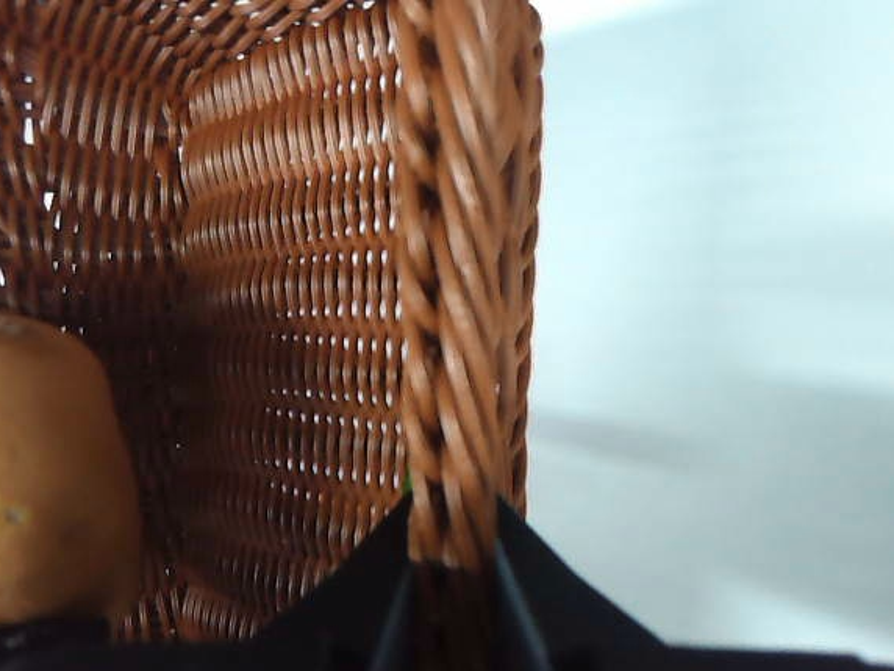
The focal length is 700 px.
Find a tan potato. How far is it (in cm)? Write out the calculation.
Location: (41, 516)
Opposite edges: (39, 322), (39, 617)
Size in the image = 617 - 322 = 295 px
True size ~ 7.6 cm
Depth = focal length * true size / size in the image = 700 * 7.6 / 295 = 18.0 cm
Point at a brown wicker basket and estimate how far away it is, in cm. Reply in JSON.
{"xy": [271, 199], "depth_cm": 20.9}
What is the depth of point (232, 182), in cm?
22.0
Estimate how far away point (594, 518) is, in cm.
26.6
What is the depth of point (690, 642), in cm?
23.7
